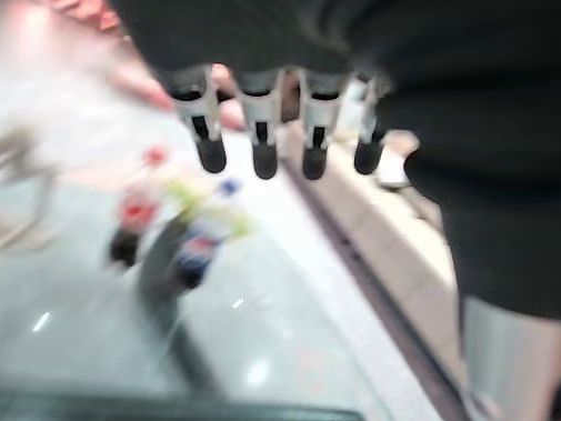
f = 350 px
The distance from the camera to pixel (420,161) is 0.062 m.
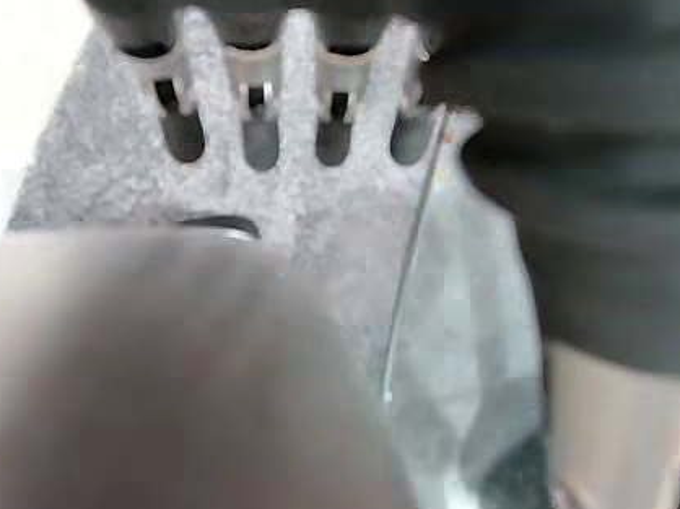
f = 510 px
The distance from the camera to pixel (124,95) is 0.591 m.
